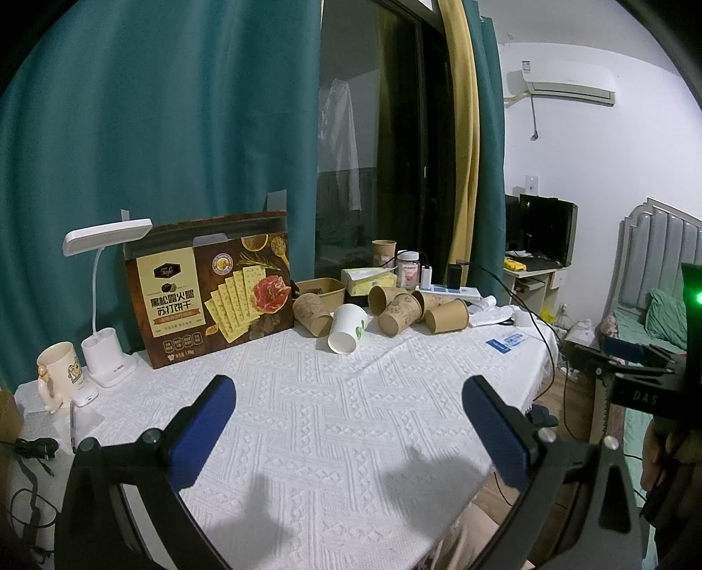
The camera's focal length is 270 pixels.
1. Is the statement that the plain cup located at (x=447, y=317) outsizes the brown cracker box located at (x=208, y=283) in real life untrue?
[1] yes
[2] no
[1] yes
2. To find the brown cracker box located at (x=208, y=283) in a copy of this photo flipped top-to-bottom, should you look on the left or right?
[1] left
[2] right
[1] left
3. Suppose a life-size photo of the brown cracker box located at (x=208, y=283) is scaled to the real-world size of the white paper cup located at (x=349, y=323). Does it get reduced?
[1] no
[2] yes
[2] yes
